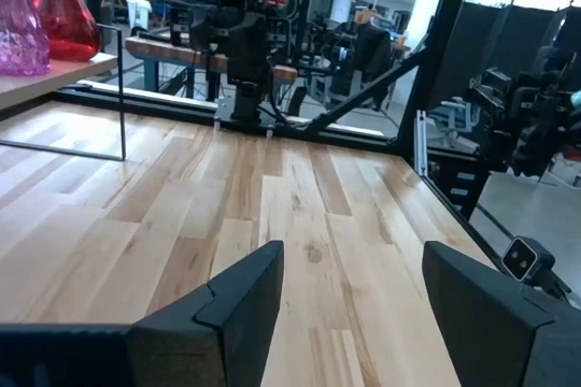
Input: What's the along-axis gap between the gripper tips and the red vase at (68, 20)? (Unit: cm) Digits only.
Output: 31.6
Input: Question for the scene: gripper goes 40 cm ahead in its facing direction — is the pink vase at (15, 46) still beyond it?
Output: No
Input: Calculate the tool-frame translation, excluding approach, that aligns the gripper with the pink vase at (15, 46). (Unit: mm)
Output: 269 left and 75 up
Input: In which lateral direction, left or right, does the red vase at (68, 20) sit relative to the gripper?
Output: left
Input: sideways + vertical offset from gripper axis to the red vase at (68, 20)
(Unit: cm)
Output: 29.0 left and 10.7 up
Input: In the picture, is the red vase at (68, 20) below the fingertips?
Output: No
